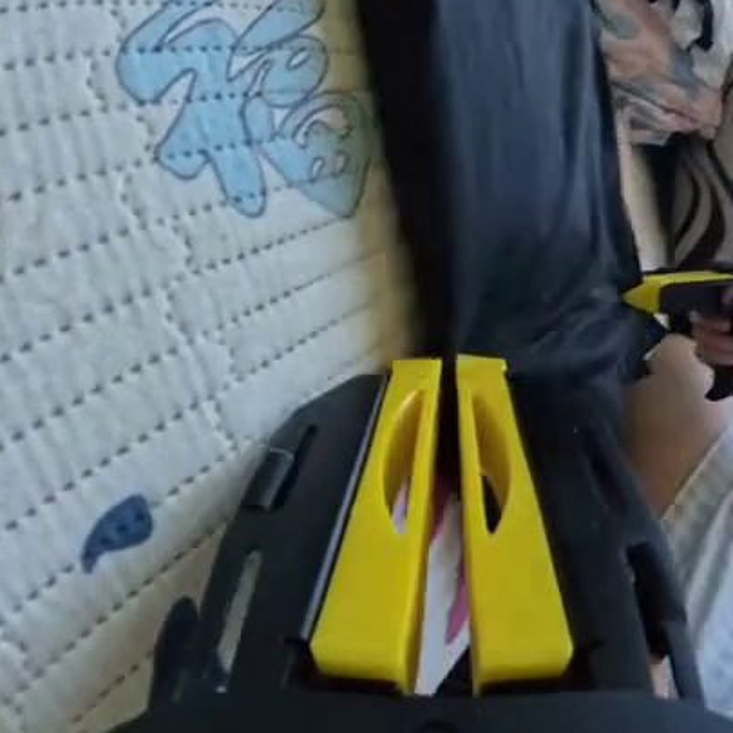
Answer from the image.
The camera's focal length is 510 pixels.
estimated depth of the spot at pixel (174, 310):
4.3 in
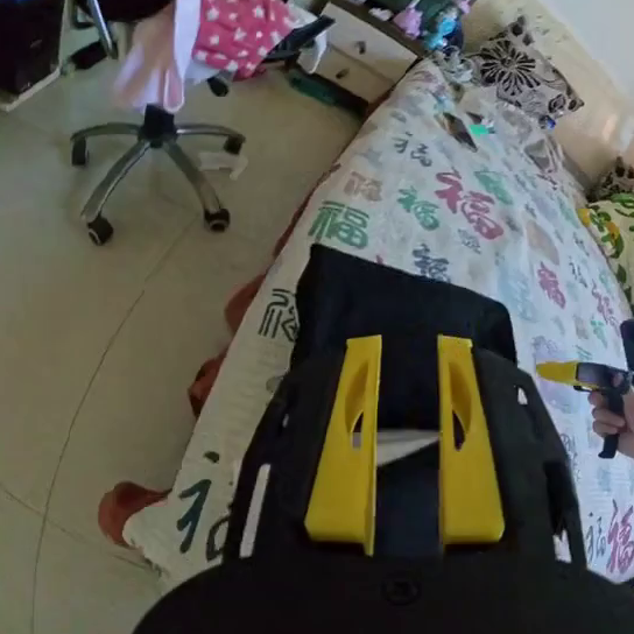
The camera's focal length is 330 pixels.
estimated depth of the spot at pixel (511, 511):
2.1 in
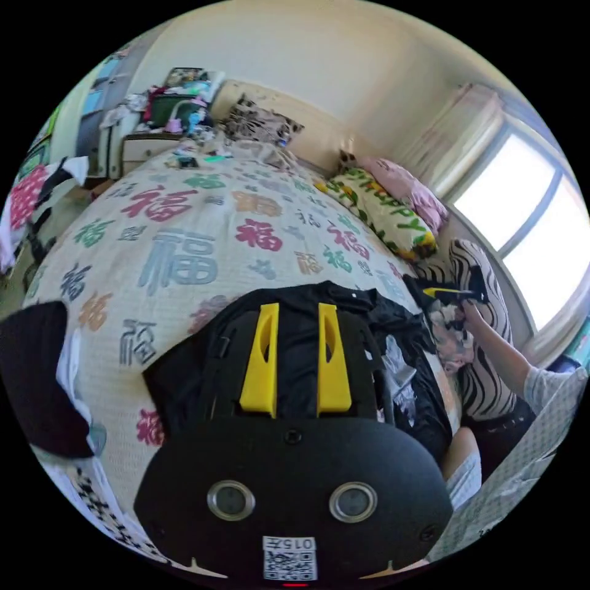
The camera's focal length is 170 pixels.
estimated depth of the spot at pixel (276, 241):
17.2 in
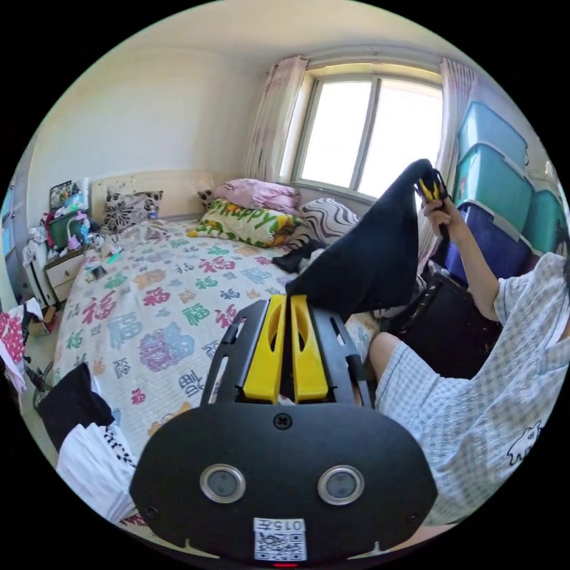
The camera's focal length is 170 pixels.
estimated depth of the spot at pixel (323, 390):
2.4 in
